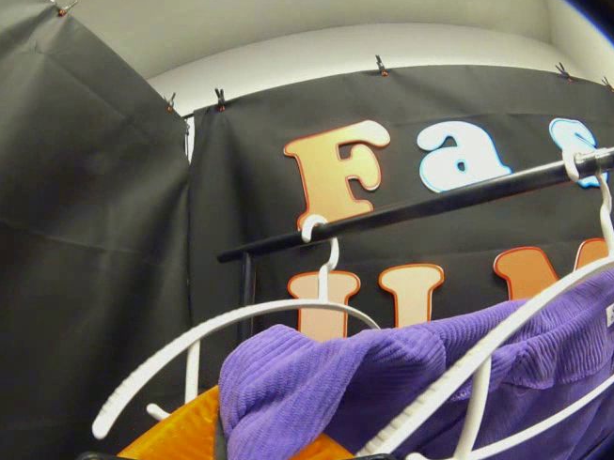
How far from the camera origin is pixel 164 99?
2.620 feet

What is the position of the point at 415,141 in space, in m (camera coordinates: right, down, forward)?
(0.275, -0.244, 0.680)

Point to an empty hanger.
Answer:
(228, 316)

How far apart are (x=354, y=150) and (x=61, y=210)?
2.114 ft

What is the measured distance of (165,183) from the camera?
722 millimetres

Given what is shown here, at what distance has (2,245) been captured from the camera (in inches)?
10.22

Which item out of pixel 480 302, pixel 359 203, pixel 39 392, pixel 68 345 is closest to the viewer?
pixel 39 392

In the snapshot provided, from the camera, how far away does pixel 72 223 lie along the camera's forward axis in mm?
409

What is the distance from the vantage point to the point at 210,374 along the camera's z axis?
59.8 centimetres

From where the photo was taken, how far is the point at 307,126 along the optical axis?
0.77 metres

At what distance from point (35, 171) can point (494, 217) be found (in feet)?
2.78

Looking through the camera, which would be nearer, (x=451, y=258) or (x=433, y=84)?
(x=451, y=258)

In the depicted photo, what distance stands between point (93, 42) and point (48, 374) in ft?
2.86

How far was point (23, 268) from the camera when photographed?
0.954 feet

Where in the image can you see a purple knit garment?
[353,374]

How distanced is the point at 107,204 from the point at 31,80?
352mm

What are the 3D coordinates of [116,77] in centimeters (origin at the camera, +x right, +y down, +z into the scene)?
(-46.5, -47.5, 57.5)

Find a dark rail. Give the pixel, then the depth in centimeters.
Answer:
(447,200), 21.0 centimeters

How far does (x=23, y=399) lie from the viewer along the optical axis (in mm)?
212

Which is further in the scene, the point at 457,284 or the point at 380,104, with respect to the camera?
the point at 380,104
